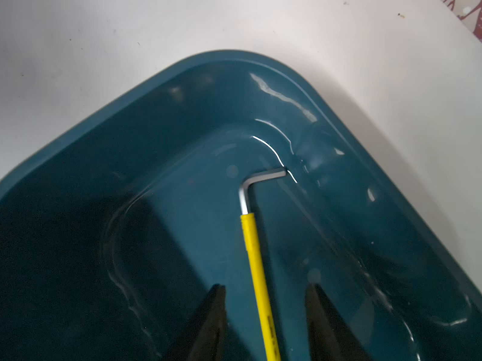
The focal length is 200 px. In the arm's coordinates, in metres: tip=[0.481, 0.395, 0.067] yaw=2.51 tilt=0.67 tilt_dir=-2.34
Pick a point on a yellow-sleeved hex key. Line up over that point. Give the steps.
Yellow-sleeved hex key: pixel (252, 244)
Going straight down, the gripper lands at: (259, 273)
Offset right in the picture ≈ -0.005 m
Offset up in the picture ≈ 0.017 m
Picture right, in the arm's axes = (cos(yaw), sin(yaw)) = (cos(2.51), sin(2.51)) = (-0.807, 0.590)
Picture up, in the arm's axes = (-sin(yaw), cos(yaw)) = (-0.590, -0.807)
Move = offset right × picture right + offset up × picture up = -0.005 × (-0.807, 0.590) + 0.017 × (-0.590, -0.807) = (-0.006, -0.017) m
New position = tip + move = (0.481, 0.395) + (-0.006, -0.017) = (0.475, 0.378) m
Distance to move = √((-0.006)² + (-0.017)²) = 0.018 m
Already lined up (within 0.02 m)? 0.018 < 0.02, so yes
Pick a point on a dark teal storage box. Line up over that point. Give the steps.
Dark teal storage box: pixel (68, 156)
Going straight down, the gripper lands at: (259, 273)
Offset right in the picture ≈ -0.089 m
Offset up in the picture ≈ 0.057 m
Picture right, in the arm's axes = (cos(yaw), sin(yaw)) = (cos(2.51), sin(2.51)) = (-0.807, 0.590)
Picture up, in the arm's axes = (-sin(yaw), cos(yaw)) = (-0.590, -0.807)
Move = offset right × picture right + offset up × picture up = -0.089 × (-0.807, 0.590) + 0.057 × (-0.590, -0.807) = (0.038, -0.099) m
New position = tip + move = (0.481, 0.395) + (0.038, -0.099) = (0.519, 0.296) m
Distance to move = √(0.038² + (-0.099)²) = 0.106 m
Already lined up (within 0.02 m)? 0.106 ≥ 0.02, so no
